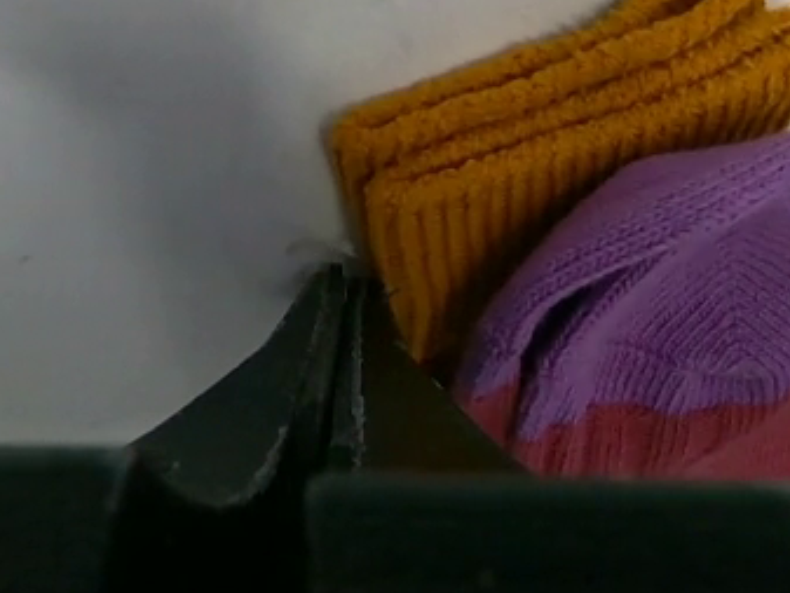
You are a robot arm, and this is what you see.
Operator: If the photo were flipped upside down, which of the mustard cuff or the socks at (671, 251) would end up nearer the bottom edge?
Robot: the mustard cuff
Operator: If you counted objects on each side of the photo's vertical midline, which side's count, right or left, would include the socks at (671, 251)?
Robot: right
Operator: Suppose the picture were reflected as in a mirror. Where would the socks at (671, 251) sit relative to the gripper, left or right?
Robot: left
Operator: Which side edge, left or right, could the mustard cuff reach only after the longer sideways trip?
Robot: left
